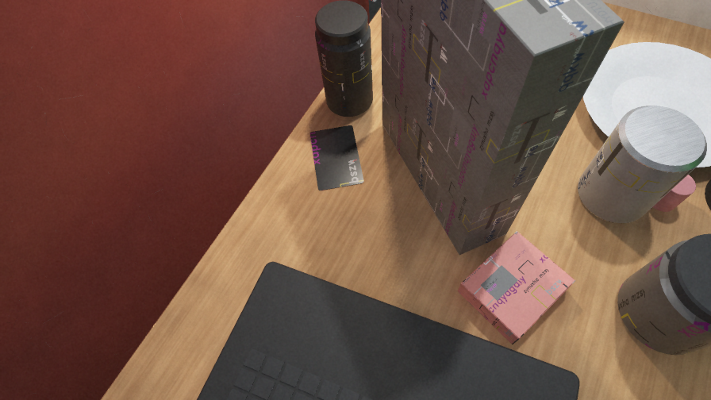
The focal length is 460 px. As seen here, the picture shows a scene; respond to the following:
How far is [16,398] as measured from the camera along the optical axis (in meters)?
0.48

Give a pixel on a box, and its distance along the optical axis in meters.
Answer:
(485,98), 0.303 meters

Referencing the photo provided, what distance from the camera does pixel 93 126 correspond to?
432 millimetres

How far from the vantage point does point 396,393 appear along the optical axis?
0.41 metres

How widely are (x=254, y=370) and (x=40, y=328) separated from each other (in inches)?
9.27

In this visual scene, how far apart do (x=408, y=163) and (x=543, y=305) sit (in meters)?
0.21

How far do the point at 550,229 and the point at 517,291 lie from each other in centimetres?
9.6

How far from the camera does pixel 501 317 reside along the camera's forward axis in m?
0.42

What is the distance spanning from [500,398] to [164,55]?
46.7 cm

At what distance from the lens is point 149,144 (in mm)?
507

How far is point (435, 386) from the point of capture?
0.41 m

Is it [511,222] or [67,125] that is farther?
[511,222]

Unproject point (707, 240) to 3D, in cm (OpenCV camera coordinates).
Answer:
(28.2, 3.3, 36.6)

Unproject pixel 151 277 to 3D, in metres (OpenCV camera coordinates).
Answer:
(-0.270, 0.103, 0.606)

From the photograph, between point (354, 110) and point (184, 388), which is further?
point (354, 110)

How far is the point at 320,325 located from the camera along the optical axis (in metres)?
0.44

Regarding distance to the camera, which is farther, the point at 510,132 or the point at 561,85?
the point at 510,132

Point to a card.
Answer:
[336, 158]

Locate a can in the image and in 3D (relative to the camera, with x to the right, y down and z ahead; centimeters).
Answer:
[641, 163], at (25.1, -3.2, 40.1)

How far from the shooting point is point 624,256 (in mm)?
470
